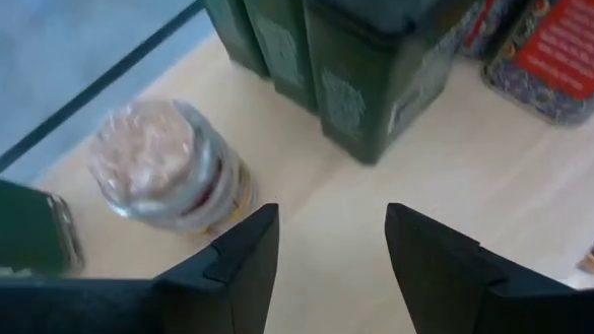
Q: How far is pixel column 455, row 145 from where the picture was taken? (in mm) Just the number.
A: 143
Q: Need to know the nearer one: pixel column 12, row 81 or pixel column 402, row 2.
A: pixel column 402, row 2
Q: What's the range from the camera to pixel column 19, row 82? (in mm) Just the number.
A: 1424
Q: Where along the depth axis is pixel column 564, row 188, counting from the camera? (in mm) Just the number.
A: 131
